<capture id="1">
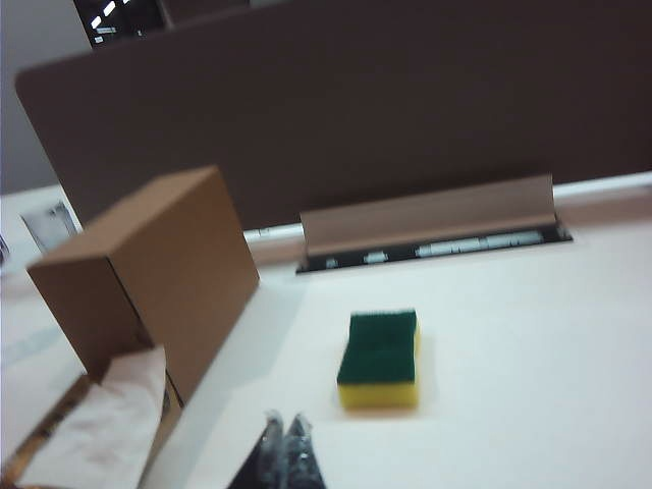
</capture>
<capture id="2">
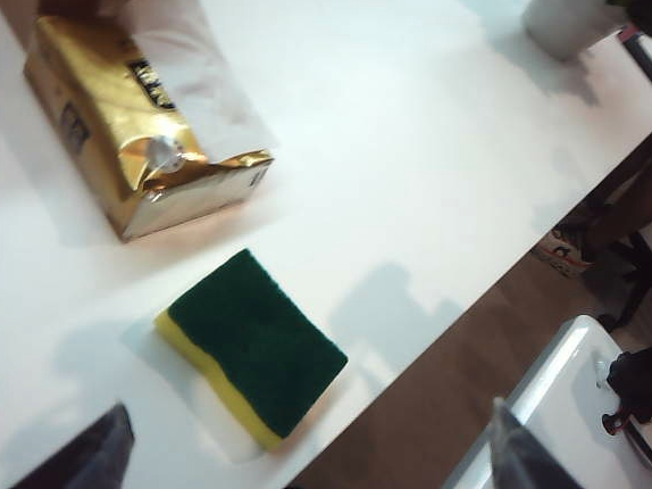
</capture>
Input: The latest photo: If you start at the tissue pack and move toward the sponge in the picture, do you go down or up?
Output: down
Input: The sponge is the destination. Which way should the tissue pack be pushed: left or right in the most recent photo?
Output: right
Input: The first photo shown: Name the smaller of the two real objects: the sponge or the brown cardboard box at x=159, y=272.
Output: sponge
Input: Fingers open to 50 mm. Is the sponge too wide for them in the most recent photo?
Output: yes
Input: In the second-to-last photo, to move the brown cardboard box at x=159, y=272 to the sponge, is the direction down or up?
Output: down
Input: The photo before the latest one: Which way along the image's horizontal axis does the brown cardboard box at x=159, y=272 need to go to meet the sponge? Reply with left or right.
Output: right
